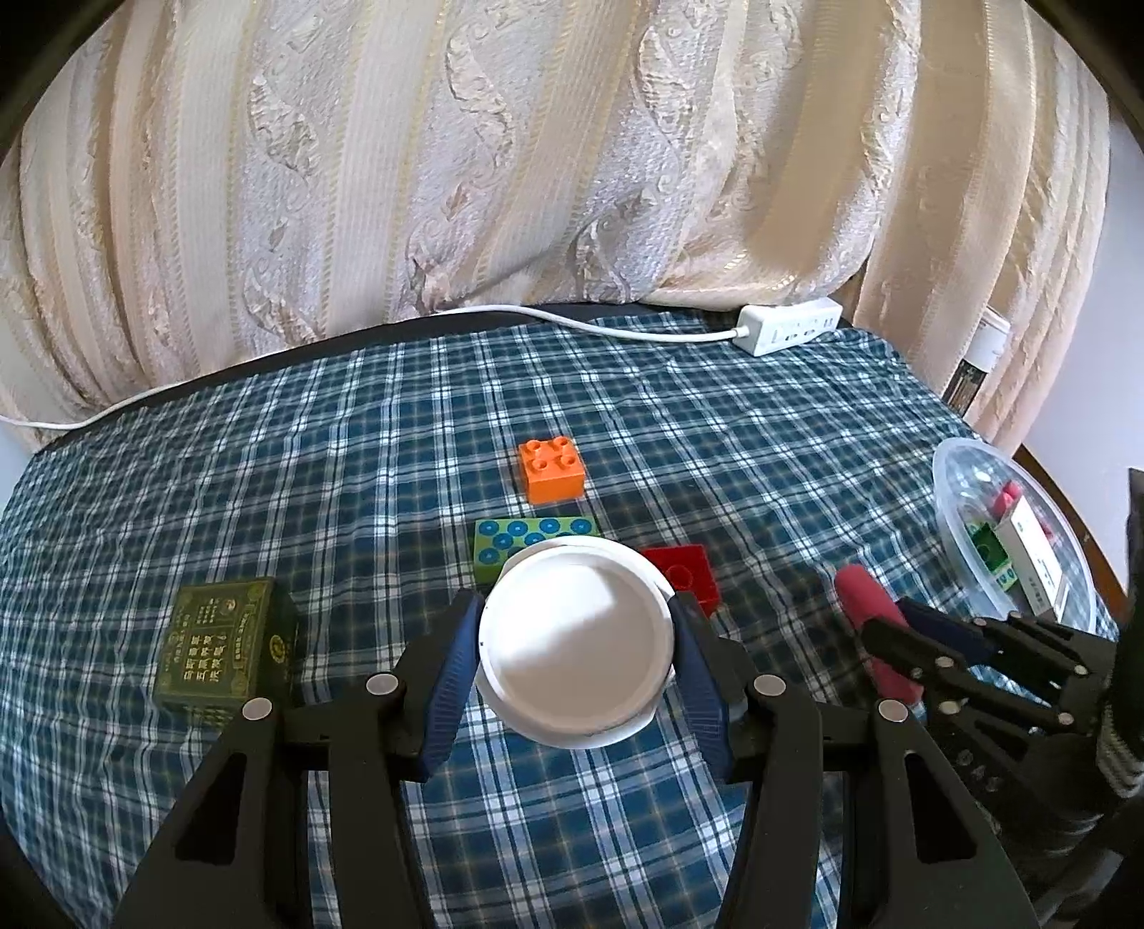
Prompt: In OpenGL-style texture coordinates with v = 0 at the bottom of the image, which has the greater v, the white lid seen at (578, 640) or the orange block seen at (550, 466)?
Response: the orange block

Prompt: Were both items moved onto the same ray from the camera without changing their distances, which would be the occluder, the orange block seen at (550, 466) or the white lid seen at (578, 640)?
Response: the white lid

